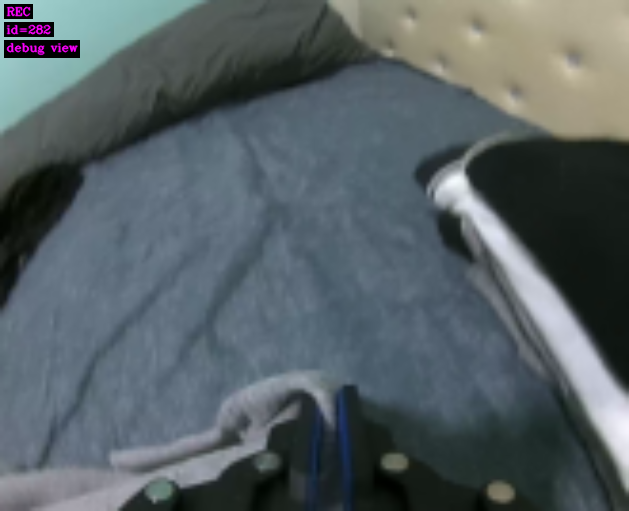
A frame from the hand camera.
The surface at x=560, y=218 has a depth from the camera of 18.6 cm.
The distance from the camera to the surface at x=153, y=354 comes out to 30.2 cm.
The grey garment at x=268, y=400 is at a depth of 16.0 cm.
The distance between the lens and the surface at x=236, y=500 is 5.7 cm.
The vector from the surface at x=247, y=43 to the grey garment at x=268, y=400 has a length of 72.1 cm.
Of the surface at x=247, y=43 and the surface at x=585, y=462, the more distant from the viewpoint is the surface at x=247, y=43.
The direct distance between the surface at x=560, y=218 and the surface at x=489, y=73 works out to 44.3 cm.
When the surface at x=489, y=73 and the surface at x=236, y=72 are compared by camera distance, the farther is the surface at x=236, y=72.
